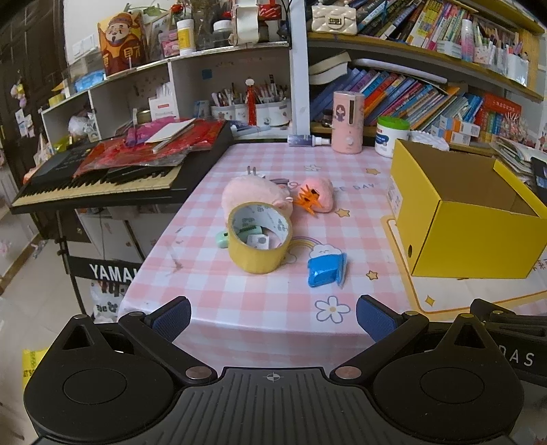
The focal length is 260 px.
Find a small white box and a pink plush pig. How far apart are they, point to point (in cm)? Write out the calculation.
Small white box: at (162, 107), depth ≈ 77.9 cm
Pink plush pig: at (243, 189), depth ≈ 37.2 cm
Gap across the image ≈ 53.8 cm
Depth gap = 77.9 - 37.2 = 40.7 cm
Distance = sqrt(gap across the image^2 + depth gap^2) = sqrt(53.8^2 + 40.7^2) = 67.5 cm
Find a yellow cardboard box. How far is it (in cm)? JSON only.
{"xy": [468, 220], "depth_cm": 23.7}
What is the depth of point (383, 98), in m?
0.670
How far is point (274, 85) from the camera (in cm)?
82.1
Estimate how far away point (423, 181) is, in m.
0.280
